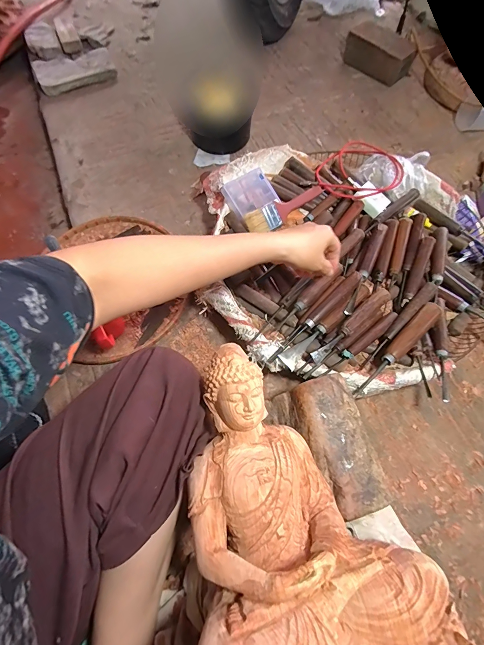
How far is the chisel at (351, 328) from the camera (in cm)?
49.2
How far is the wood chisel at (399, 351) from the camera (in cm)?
47.7
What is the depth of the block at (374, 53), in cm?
89.7
